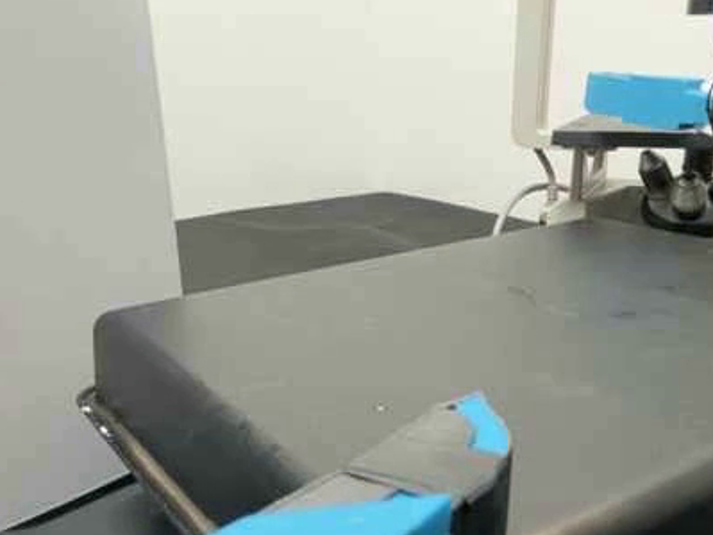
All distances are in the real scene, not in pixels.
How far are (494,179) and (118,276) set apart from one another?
3.050ft

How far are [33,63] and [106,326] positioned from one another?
0.431 ft

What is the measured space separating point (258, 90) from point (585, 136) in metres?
0.825

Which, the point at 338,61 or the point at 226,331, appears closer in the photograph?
the point at 226,331

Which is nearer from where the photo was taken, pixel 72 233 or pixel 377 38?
pixel 72 233

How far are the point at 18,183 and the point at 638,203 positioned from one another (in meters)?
0.475

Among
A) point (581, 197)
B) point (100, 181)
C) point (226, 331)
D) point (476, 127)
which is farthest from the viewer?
point (476, 127)

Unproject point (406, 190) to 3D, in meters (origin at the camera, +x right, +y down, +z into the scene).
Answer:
(0.090, -0.137, 1.447)

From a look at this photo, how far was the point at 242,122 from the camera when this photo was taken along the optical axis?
134.4 centimetres

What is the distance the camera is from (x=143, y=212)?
451mm

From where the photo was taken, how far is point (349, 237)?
1.152 meters

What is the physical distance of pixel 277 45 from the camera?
135.3cm

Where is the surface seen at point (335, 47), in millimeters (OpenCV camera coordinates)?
(-37, -374, 1411)

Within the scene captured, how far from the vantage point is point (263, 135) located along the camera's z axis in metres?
1.370

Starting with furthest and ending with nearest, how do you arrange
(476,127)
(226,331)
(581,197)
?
(476,127), (581,197), (226,331)

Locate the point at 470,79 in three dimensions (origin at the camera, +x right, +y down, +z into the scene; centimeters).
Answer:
(18.1, -29.4, 129.3)

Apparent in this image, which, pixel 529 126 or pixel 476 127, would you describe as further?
pixel 476 127

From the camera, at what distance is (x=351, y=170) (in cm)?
148.6

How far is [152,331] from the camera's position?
360 mm

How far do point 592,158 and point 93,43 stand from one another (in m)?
0.418

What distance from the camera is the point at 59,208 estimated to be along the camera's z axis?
16.52 inches

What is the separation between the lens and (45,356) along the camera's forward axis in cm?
42.8

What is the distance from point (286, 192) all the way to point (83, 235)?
996 mm
